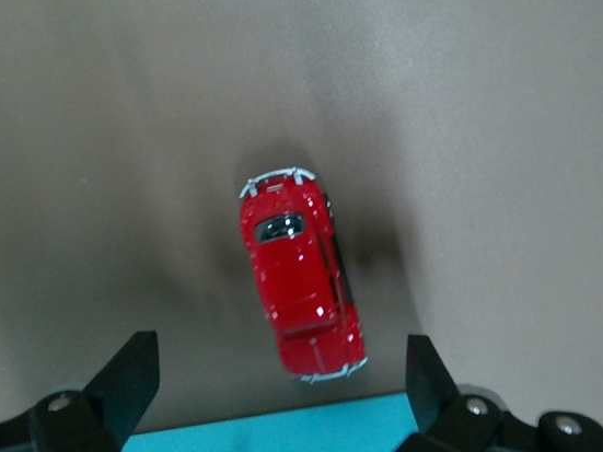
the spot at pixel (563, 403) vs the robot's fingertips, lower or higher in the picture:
lower
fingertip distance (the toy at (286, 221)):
2.3 in
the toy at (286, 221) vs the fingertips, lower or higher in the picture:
higher
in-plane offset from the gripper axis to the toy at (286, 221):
0.1 in left; 1.6 in up
